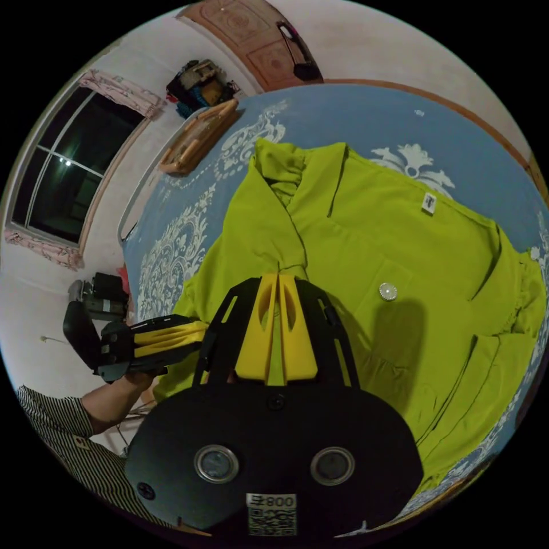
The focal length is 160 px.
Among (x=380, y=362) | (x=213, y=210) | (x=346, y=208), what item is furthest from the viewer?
(x=213, y=210)

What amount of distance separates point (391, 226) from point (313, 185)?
0.13 metres

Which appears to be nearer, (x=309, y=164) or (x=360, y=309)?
(x=360, y=309)

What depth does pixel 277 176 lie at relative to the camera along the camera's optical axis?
22.8 centimetres

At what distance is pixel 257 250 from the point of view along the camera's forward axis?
0.23m

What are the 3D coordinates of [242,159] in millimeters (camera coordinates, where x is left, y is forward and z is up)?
(91, 359, 327)

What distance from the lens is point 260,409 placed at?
0.04 meters

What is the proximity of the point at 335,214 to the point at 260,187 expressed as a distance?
125 millimetres

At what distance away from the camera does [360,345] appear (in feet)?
0.55

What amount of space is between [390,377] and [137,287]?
82.6cm

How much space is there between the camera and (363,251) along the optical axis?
7.33 inches

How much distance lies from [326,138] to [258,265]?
0.30 meters

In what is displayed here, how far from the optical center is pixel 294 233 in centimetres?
21.8

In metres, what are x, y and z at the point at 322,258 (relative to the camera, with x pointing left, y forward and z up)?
(-0.062, 0.208, 0.029)

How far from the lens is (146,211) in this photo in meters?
0.70

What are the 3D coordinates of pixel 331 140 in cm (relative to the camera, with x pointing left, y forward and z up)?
(-11.3, 24.0, 28.0)

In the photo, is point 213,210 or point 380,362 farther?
point 213,210

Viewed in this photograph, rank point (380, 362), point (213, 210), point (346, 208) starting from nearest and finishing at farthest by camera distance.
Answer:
point (380, 362)
point (346, 208)
point (213, 210)

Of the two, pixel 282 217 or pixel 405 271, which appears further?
pixel 282 217

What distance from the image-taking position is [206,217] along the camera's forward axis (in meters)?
0.37

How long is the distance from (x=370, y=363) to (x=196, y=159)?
0.78 meters

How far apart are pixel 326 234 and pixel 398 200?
12.1 cm

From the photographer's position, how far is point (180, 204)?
18.55 inches
